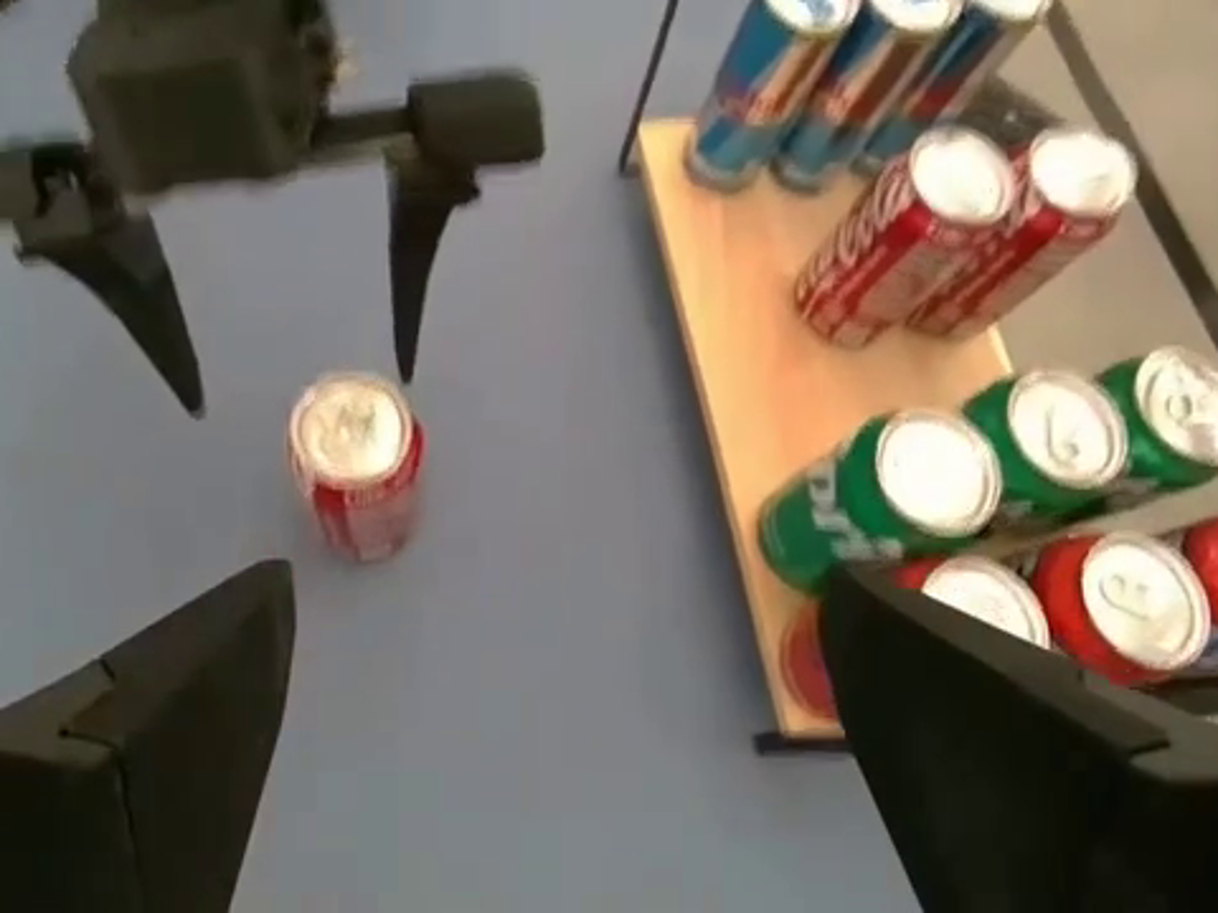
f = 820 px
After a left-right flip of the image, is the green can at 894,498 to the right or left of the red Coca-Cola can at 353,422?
left

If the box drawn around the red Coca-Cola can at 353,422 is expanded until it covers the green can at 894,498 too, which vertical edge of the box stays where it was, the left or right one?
left

